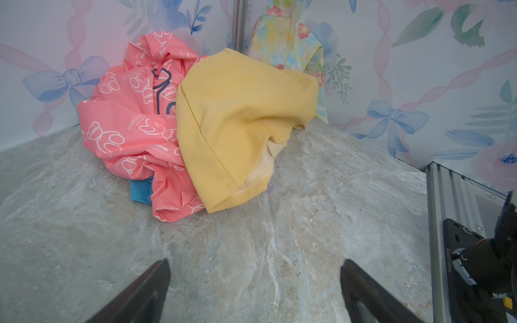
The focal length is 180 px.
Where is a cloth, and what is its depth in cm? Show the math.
Location: (243, 102)
Opposite edges: (178, 90), (276, 154)
Apparent size = sqrt((276 - 178)^2 + (154 - 90)^2) = 117 px
True size: about 21.2 cm
Depth = focal length * true size / apparent size = 180 * 21.2 / 117 = 32.6 cm
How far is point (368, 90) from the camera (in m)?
0.526
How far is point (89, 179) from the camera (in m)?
0.313
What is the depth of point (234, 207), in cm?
32.2
